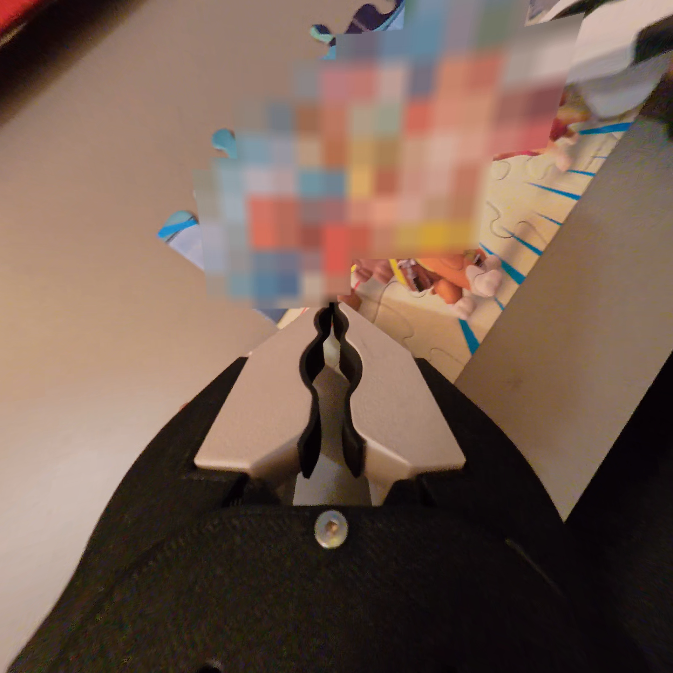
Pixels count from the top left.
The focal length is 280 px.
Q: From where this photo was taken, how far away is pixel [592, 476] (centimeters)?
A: The camera is 15.5 centimeters from pixel [592, 476].
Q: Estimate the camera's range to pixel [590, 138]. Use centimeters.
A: Depth: 17.4 centimeters.
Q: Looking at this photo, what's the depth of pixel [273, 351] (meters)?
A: Its depth is about 0.100 meters.
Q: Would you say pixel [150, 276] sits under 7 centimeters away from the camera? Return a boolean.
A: false
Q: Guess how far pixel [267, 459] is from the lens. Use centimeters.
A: I'd say 6.5 centimeters.
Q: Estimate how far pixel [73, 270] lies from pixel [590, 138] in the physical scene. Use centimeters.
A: Looks like 30.8 centimeters.
